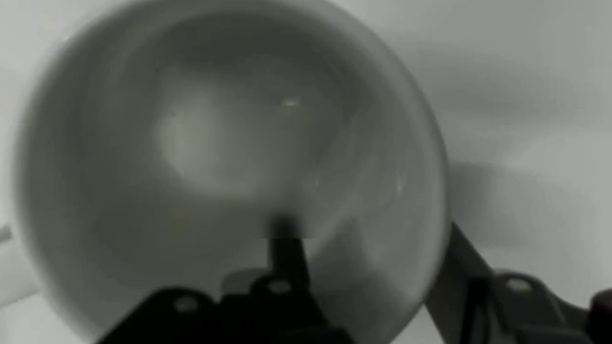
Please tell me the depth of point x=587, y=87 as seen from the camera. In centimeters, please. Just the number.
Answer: 20.8
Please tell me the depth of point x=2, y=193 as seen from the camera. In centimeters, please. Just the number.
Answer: 21.9
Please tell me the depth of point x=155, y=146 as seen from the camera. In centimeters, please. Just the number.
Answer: 20.0
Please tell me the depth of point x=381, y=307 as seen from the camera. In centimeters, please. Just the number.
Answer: 15.8
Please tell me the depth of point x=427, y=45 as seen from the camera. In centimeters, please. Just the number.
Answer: 20.4
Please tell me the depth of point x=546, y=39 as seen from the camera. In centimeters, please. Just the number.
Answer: 20.3
